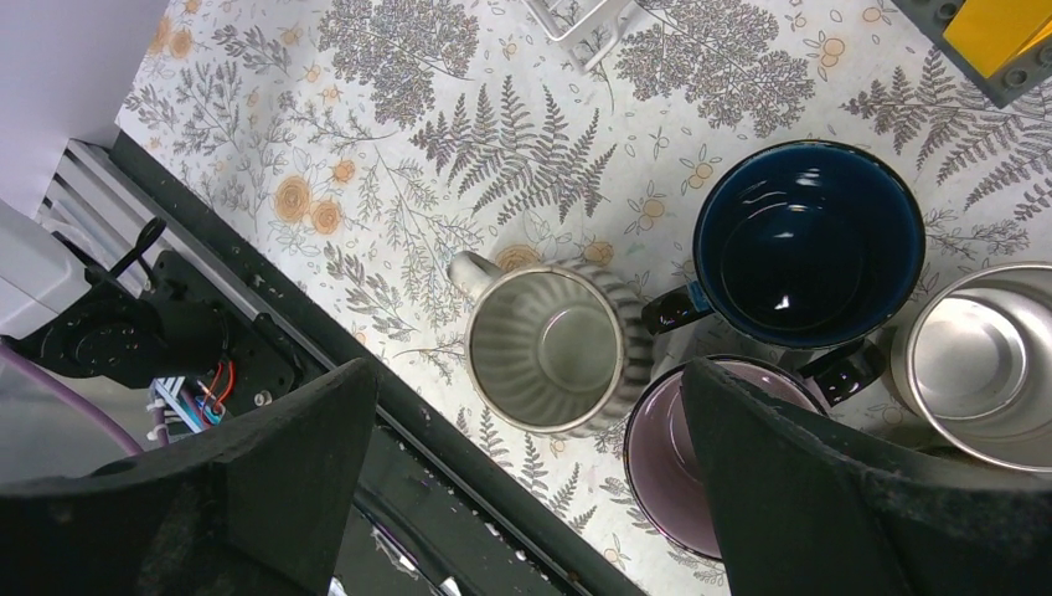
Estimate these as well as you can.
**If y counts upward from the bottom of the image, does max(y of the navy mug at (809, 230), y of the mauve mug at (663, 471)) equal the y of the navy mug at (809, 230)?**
yes

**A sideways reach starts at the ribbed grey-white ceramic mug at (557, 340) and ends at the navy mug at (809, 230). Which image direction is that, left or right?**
right

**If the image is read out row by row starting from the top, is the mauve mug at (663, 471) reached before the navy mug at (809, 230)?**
no

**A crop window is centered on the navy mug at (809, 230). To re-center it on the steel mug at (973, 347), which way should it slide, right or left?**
right

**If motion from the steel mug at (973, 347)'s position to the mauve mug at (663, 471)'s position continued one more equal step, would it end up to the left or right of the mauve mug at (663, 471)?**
left

